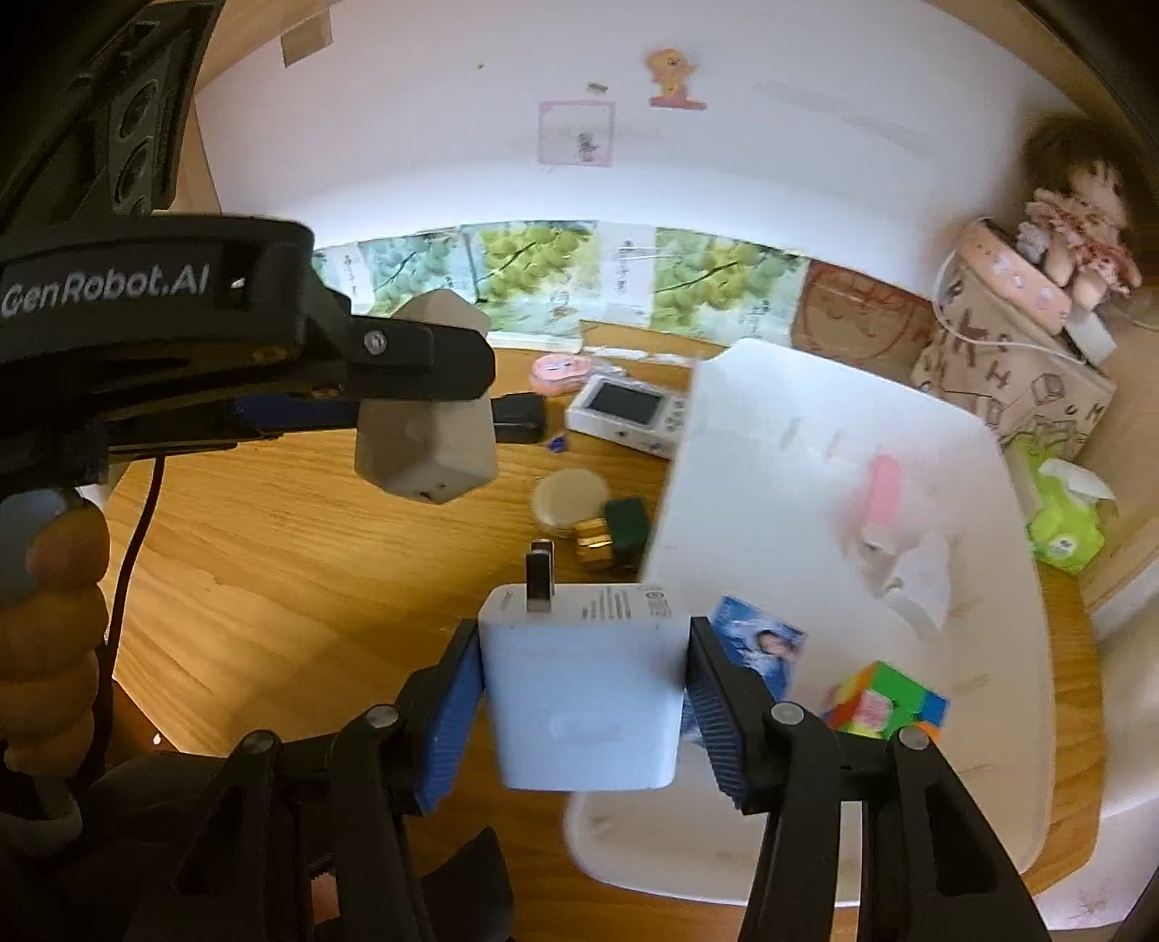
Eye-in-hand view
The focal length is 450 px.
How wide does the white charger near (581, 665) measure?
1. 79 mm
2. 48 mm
2
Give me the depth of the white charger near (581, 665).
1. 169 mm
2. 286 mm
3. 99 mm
3
